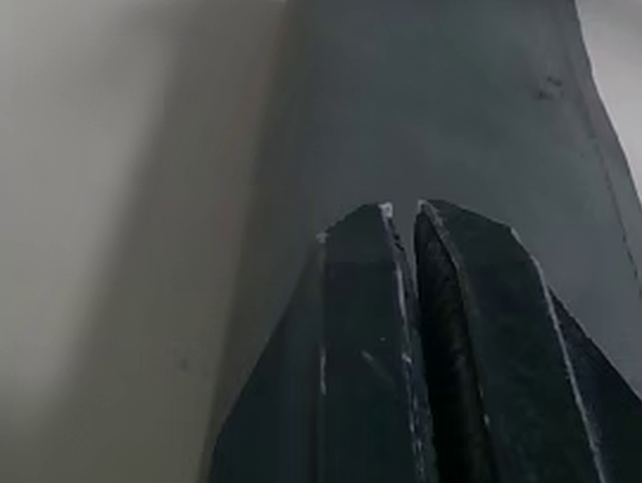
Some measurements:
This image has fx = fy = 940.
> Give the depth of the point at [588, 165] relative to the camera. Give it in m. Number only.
0.142
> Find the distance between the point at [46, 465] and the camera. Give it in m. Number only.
0.111
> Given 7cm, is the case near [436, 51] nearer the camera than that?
No
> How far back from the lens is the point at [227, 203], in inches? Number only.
6.1
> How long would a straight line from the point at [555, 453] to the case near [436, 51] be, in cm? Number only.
10.1
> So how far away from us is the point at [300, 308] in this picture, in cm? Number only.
7.5
